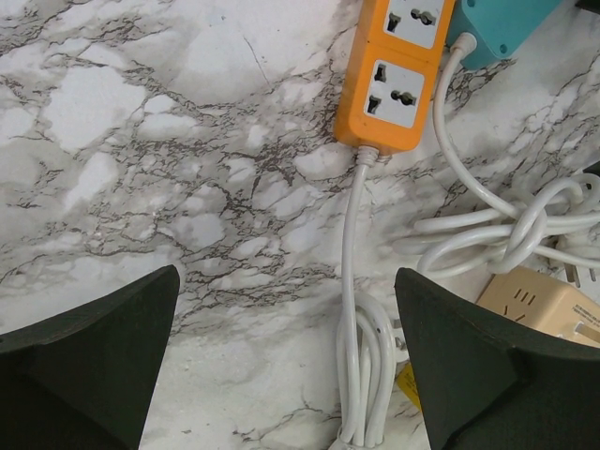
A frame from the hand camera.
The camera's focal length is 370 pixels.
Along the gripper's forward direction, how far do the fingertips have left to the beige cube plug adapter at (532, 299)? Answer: 0.045 meters.
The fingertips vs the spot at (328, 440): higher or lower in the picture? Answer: Higher.
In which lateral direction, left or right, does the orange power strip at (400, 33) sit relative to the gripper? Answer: Right.
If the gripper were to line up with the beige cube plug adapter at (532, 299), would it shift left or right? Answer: Right.
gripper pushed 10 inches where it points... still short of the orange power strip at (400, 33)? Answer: No.
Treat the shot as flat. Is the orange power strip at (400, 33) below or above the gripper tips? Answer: Above.
